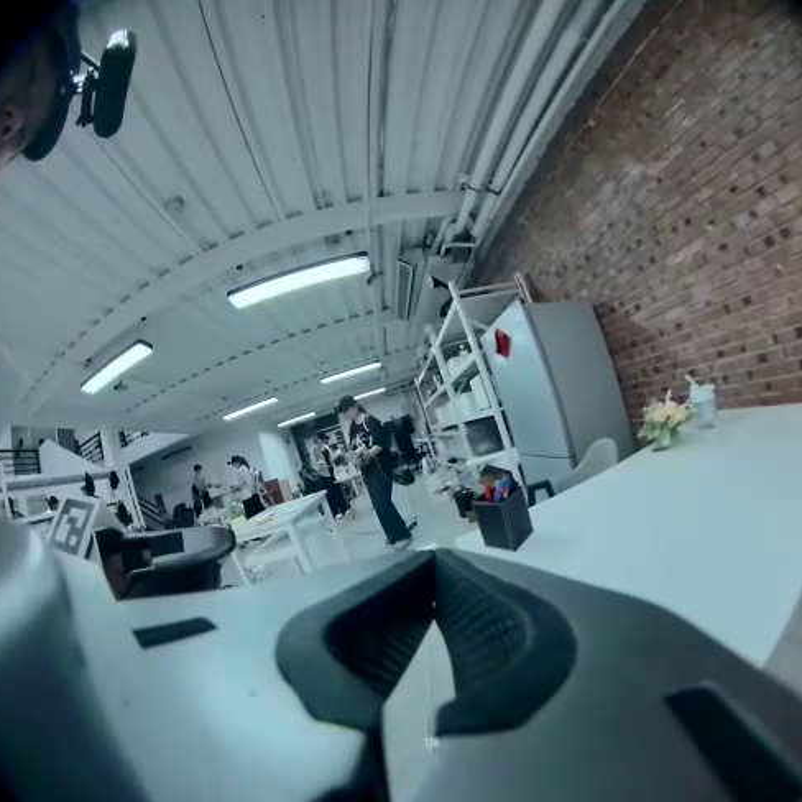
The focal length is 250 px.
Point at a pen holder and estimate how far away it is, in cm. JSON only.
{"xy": [503, 521], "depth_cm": 49.5}
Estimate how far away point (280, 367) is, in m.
3.877
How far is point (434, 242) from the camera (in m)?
2.184
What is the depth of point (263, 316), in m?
2.537
